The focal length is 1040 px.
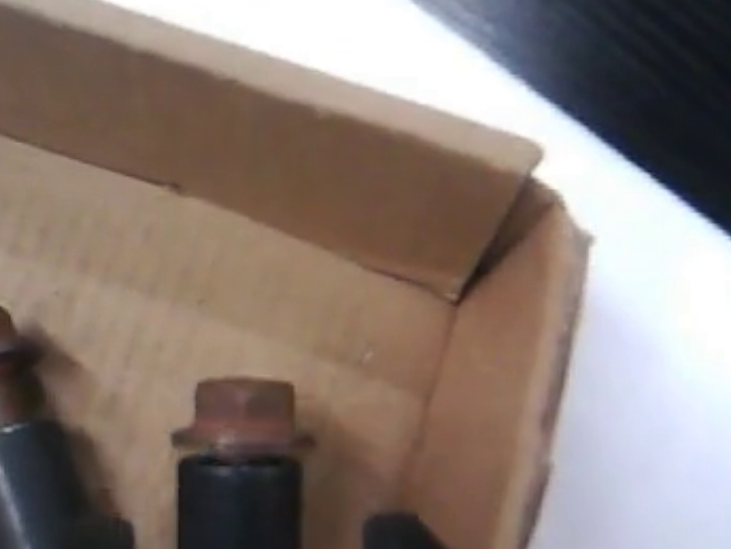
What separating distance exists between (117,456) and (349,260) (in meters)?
0.051

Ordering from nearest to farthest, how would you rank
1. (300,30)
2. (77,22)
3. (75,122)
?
(77,22)
(75,122)
(300,30)

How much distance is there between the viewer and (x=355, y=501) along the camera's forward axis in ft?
0.552

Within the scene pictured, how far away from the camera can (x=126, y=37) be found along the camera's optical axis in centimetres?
14.2

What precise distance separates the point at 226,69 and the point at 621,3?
0.095 m

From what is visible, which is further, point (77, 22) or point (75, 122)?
point (75, 122)

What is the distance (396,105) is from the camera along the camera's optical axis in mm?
146

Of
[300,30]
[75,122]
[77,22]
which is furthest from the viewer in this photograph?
[300,30]

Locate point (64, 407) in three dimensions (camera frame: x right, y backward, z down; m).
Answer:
(-0.049, -0.165, 0.022)

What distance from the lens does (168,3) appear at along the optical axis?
0.630 feet

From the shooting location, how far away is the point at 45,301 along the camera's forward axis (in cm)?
17.0

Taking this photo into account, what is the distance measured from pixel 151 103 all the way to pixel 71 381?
4.8cm

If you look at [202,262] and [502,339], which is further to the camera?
[202,262]

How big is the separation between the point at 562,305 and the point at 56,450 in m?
0.077

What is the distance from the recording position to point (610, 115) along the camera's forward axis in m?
0.198

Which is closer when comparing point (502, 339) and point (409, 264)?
point (502, 339)

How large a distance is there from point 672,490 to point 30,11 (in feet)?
0.411

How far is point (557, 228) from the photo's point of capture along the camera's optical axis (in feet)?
0.491

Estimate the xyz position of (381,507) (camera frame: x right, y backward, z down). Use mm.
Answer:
(3, -169, 38)

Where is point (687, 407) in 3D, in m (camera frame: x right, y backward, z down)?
(0.054, -0.182, 0.022)

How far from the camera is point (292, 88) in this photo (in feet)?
0.471

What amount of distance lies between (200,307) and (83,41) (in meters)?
0.049

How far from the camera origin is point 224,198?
6.91 inches
